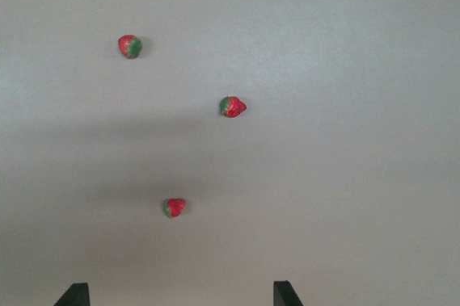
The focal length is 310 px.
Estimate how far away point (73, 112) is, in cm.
50.6
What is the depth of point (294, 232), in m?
0.541
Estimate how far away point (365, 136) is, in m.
0.493
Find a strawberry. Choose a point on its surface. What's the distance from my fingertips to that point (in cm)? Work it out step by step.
Where the fingertips would meet: pixel (182, 285), depth: about 16.4 cm
Strawberry: pixel (130, 45), depth: about 44.8 cm
Ahead = object depth - fingertip depth = 44.8 - 16.4 = 28.4 cm
Right of the fingertips: about -9.4 cm
Down from the fingertips: about -24.1 cm
Distance = sqrt(ahead^2 + right^2 + down^2) = sqrt(28.4^2 + (-9.4)^2 + (-24.1)^2) = 38.4 cm
